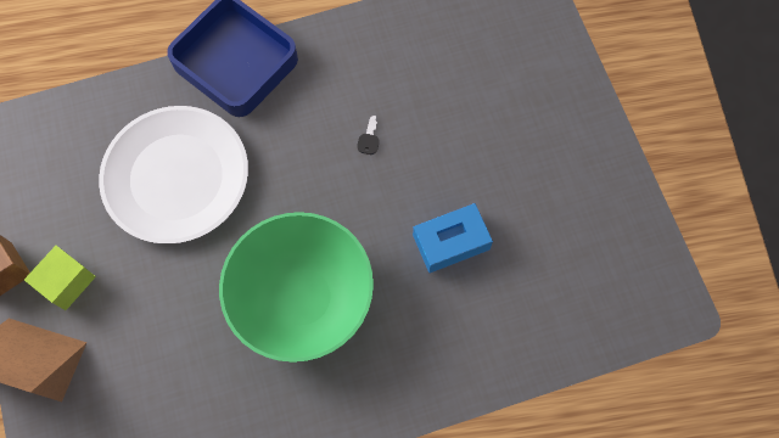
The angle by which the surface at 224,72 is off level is 0 degrees.
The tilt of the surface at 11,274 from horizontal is 90 degrees.
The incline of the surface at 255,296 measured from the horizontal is 41 degrees.
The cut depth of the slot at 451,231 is 8 mm.
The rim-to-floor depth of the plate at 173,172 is 10 mm.
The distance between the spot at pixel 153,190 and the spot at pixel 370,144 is 208 mm.
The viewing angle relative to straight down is 19 degrees.
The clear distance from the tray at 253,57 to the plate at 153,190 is 12 mm.
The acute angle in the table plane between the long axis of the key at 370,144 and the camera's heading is 14 degrees.
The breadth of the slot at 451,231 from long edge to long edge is 10 mm.
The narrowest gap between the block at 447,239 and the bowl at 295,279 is 53 mm.
